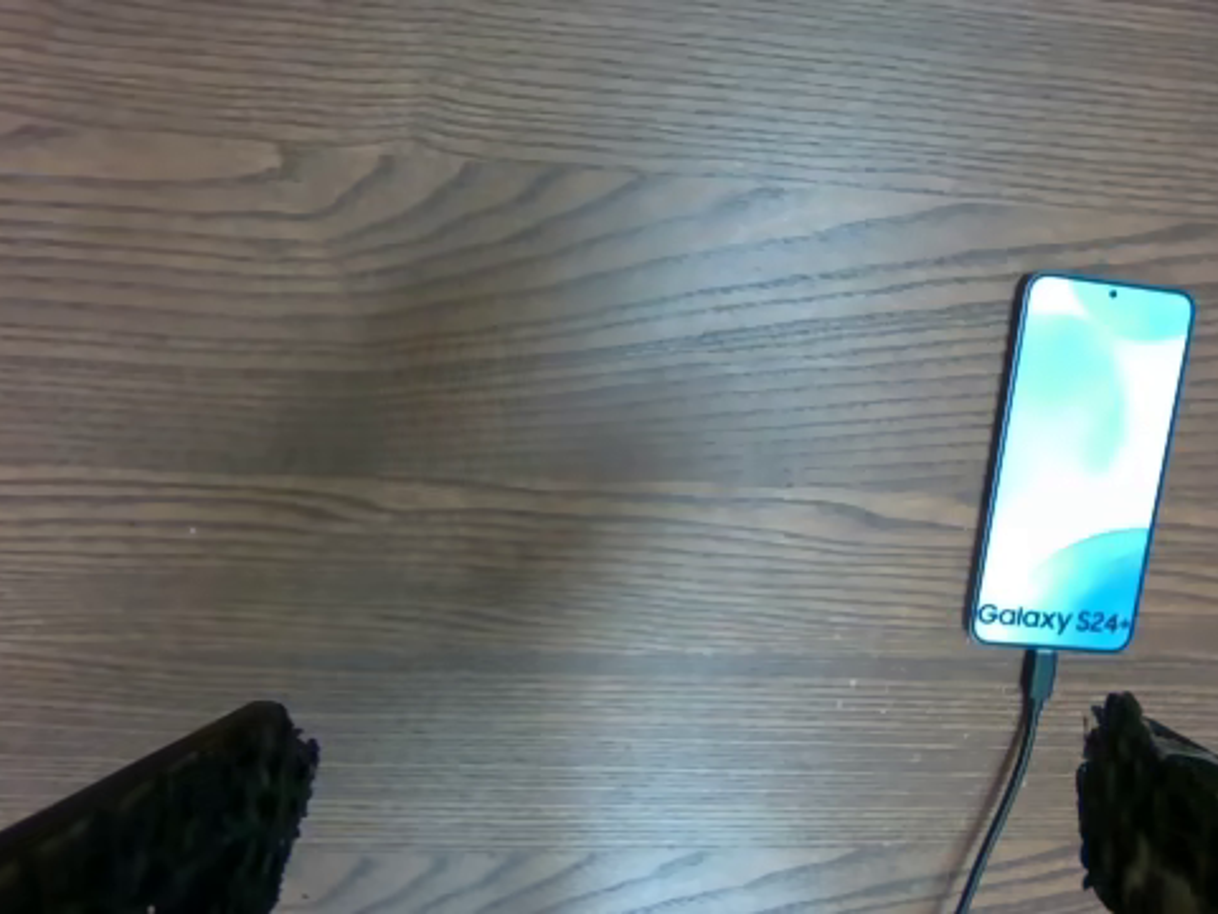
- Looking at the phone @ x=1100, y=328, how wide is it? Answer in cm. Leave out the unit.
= 7.5
